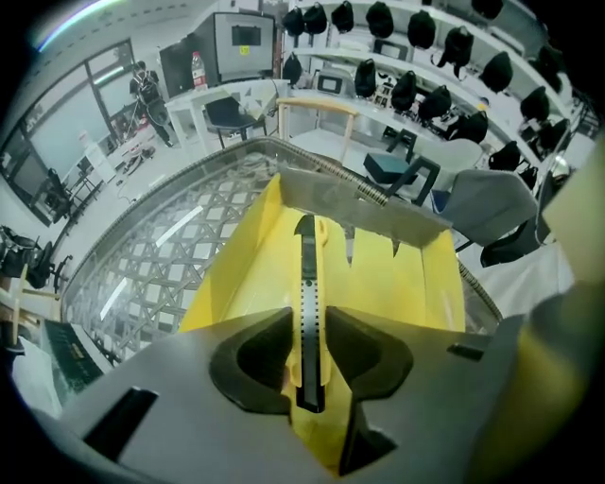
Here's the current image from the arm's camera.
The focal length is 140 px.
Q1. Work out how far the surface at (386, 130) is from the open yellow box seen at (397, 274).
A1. 211.7 cm

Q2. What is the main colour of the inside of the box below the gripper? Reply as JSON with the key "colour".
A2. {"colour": "yellow"}

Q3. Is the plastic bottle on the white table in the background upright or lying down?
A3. Standing upright

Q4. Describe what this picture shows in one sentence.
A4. A fisheye view from a gripper shows a utility knife between its jaws above a box, in a room with chairs, tables and shelves lined with black bags.

